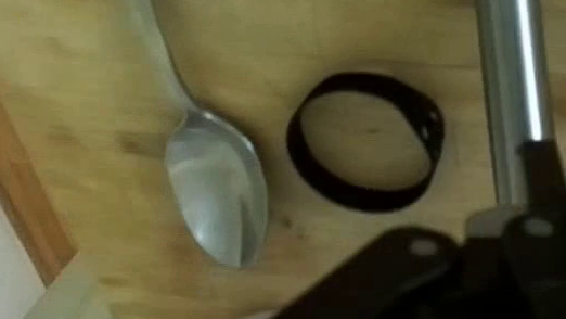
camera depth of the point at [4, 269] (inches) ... 88.6
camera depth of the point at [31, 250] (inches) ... 92.5
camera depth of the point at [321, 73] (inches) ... 11.1
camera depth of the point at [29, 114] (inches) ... 14.0
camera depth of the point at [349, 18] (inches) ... 10.3
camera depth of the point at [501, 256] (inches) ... 4.7
